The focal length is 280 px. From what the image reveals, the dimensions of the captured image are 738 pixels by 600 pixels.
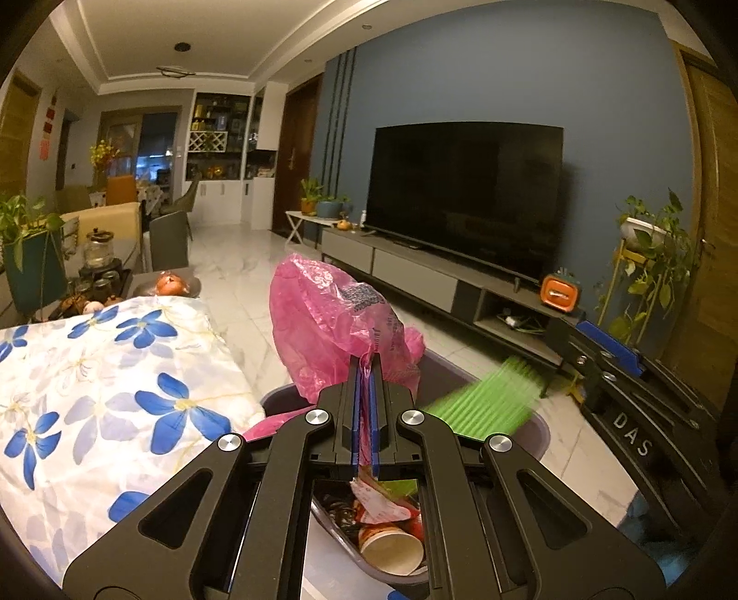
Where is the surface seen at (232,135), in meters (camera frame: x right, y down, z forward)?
(-2.280, -2.715, 3.850)

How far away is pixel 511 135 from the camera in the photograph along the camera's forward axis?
1.185 meters

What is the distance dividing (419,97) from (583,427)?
236.1cm

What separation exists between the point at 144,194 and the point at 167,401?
3.285 metres

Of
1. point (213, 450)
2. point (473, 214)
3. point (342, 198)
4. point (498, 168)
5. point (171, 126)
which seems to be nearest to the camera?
point (213, 450)

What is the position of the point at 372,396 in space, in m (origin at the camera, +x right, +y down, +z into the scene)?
(0.002, 0.035, 0.091)

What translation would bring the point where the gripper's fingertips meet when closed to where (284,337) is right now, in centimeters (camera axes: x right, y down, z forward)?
(-4.0, -1.3, 0.5)

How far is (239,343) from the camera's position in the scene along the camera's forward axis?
1276 millimetres

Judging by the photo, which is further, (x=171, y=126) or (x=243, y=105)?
(x=243, y=105)

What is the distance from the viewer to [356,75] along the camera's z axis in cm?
226.4

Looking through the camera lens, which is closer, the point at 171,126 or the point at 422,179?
the point at 422,179

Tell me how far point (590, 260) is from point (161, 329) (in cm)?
166.2

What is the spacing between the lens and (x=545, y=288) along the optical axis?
1059mm

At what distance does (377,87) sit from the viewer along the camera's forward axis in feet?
6.838

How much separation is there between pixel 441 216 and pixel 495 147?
56.2 cm

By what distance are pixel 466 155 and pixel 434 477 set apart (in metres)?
1.733

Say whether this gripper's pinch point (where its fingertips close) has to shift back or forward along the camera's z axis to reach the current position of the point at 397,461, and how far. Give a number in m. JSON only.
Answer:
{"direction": "back", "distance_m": 0.065}

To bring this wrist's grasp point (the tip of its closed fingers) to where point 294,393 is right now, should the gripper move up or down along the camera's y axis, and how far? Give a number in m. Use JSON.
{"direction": "down", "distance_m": 0.070}

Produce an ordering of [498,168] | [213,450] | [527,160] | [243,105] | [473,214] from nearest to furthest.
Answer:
[213,450]
[527,160]
[498,168]
[473,214]
[243,105]

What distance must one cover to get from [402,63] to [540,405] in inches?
104.09

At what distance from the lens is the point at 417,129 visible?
5.479 ft

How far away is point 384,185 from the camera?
6.578 ft

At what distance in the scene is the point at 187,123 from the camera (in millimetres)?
3308

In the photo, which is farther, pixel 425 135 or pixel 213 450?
pixel 425 135

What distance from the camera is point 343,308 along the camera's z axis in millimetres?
116

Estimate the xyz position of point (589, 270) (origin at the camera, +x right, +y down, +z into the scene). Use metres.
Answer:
(1.167, -0.124, 1.118)

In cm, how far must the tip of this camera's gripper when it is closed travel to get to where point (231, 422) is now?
15.0
